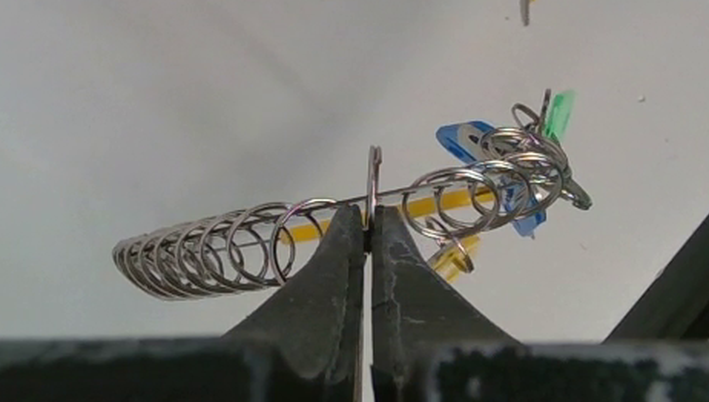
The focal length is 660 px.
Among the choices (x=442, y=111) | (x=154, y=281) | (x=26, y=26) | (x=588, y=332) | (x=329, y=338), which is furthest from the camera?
(x=26, y=26)

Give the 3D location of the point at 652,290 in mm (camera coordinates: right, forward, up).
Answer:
(165, 363, -49)

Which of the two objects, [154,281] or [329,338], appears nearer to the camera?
[329,338]

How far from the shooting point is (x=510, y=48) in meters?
0.39

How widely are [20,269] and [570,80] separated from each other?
1.098 ft

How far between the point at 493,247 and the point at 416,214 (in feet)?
0.74

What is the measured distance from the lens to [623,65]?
15.13 inches

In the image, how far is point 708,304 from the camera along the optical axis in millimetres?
361

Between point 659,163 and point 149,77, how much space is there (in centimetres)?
30.5

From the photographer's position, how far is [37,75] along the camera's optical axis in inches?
15.94

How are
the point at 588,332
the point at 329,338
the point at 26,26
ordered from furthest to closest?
the point at 26,26, the point at 588,332, the point at 329,338

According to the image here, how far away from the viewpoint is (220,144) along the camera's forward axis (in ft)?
1.28

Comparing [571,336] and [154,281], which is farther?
[571,336]

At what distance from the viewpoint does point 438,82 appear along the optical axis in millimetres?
389

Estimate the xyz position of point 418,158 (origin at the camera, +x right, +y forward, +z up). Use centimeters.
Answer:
(3.7, 38.1, 2.5)

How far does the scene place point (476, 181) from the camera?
0.479ft

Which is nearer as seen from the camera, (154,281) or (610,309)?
(154,281)

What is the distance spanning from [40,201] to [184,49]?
0.12 metres

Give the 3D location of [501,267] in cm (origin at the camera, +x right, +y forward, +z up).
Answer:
(8.1, 36.7, -3.6)

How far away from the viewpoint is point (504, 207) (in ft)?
0.52

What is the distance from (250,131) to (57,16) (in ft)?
0.48

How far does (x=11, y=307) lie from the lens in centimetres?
38.0

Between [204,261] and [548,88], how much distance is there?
10.71 inches
